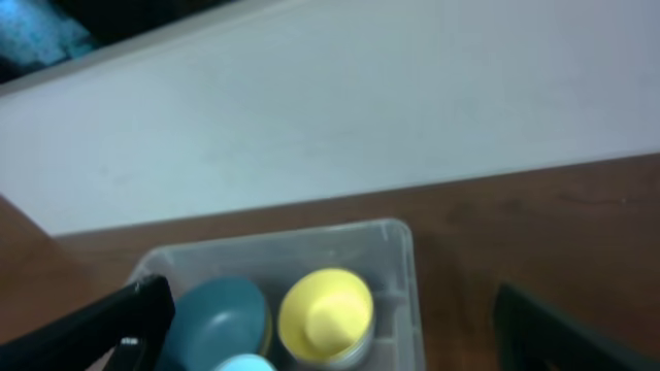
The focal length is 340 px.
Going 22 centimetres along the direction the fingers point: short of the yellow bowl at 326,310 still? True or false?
true

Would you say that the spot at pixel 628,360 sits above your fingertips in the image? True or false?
false

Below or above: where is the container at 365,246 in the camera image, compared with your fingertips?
above

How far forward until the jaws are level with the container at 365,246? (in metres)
0.281 metres

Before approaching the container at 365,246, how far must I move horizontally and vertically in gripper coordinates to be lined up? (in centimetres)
right: 4.7 centimetres / down: 17.7 centimetres

